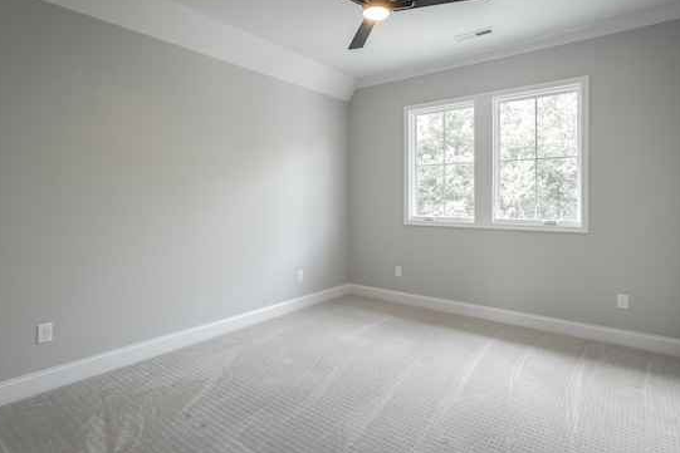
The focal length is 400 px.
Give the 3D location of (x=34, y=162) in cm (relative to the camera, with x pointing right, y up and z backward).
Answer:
(-198, 42, -258)

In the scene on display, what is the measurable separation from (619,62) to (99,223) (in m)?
4.35

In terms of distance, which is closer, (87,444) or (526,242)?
(87,444)

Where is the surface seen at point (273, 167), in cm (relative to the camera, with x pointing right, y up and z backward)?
(-71, 63, -422)

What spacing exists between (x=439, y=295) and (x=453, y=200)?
1089 millimetres

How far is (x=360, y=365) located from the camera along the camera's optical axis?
3.06m

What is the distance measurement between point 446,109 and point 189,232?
3011 millimetres

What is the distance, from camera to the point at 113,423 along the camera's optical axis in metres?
2.28

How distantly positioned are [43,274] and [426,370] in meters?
2.71

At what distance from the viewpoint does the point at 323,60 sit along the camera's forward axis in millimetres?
4341

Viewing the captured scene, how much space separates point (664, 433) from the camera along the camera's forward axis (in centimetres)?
215

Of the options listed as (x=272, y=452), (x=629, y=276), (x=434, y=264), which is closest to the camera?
(x=272, y=452)

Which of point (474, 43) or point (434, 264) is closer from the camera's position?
point (474, 43)

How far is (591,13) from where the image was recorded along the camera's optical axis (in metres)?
3.17

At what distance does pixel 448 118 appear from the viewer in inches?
174

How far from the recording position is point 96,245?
9.48ft

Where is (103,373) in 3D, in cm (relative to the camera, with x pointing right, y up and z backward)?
(-170, -106, -293)

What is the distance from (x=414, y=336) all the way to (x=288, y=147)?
238 centimetres

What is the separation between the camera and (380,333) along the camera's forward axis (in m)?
3.76

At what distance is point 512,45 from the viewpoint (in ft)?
12.5

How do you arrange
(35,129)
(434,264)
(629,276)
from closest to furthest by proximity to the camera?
(35,129) → (629,276) → (434,264)

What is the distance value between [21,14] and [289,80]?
7.77ft

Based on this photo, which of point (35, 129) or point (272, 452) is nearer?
point (272, 452)
